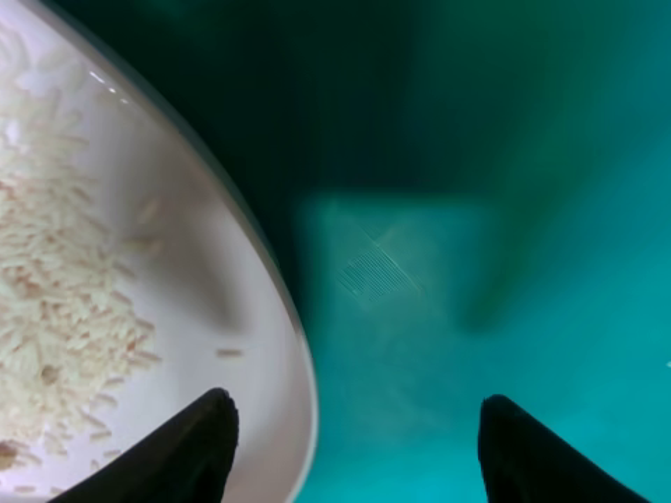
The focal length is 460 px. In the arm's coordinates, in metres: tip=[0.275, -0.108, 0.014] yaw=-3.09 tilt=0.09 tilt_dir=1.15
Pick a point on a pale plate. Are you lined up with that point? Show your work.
Pale plate: at (207, 291)
Where the gripper would land: (358, 354)
Offset right in the picture: about -0.033 m
Offset up in the picture: about 0.020 m
Picture right, in the arm's axes = (cos(yaw), sin(yaw)) = (cos(-3.09), sin(-3.09)) = (-0.999, -0.052)
Picture up, in the arm's axes = (-sin(yaw), cos(yaw)) = (0.052, -0.999)
Move = offset right * picture right + offset up * picture up = -0.033 * (-0.999, -0.052) + 0.020 * (0.052, -0.999) = (0.034, -0.018) m
Goal = tip + move = (0.275, -0.108) + (0.034, -0.018) = (0.309, -0.126) m
Distance to move = sqrt(0.034^2 + (-0.018)^2) = 0.038 m
Lined up (within 0.02 m)? 0.038 >= 0.02, so no
